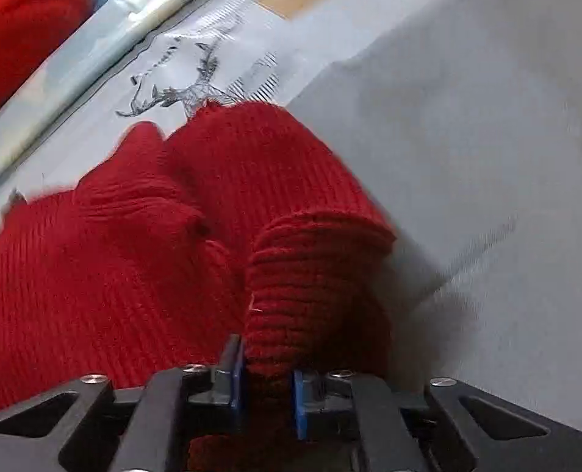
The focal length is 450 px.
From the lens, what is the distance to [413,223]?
0.842ft

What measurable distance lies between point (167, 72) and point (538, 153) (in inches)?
16.41

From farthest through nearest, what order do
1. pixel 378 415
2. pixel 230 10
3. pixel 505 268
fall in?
1. pixel 230 10
2. pixel 505 268
3. pixel 378 415

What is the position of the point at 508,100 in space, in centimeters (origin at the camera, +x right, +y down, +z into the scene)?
(14.4, -8.9, 26.8)

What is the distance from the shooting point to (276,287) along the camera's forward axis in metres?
0.134

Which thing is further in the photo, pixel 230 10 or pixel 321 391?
pixel 230 10

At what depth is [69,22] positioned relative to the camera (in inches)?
29.63

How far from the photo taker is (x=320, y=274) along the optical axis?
0.447 feet

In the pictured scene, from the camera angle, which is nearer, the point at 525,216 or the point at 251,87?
the point at 525,216

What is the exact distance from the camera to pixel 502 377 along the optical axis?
0.626 ft

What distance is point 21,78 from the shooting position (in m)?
0.773

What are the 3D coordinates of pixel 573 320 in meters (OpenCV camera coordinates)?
(0.136, 0.039, 0.187)

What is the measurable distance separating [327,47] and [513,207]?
0.765ft

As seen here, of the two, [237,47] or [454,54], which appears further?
[237,47]

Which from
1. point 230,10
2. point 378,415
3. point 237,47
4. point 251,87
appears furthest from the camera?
point 230,10

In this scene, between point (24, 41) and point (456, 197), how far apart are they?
847 millimetres

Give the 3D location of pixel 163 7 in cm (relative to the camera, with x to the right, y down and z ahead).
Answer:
(-18.4, -34.0, 59.9)

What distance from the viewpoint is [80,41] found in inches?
28.55

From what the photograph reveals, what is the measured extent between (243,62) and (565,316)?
1.215 ft

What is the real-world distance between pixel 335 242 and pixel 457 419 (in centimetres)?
7.3

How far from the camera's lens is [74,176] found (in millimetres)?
485

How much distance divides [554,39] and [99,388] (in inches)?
13.84

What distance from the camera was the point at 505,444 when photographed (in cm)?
6.4
